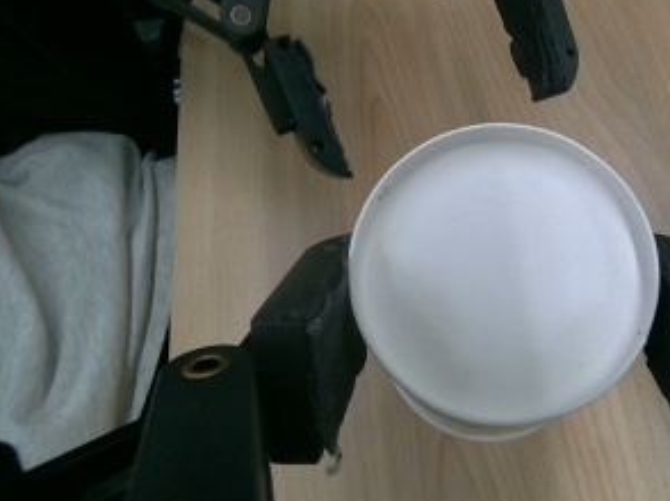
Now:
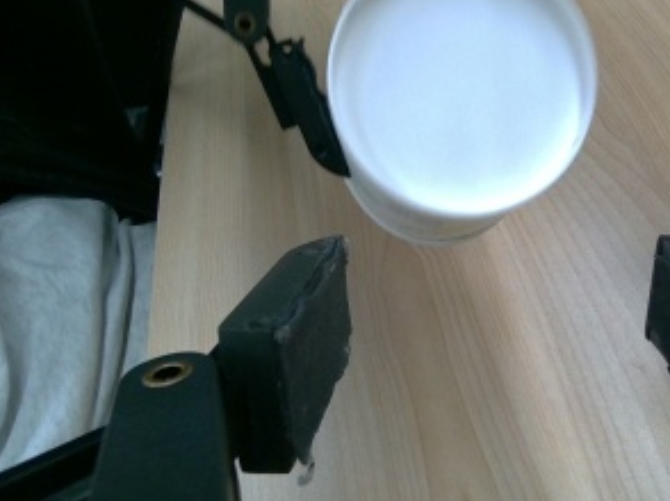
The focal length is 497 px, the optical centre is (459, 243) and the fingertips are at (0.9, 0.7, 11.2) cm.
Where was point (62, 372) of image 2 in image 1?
[96, 312]
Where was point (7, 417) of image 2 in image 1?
[51, 351]
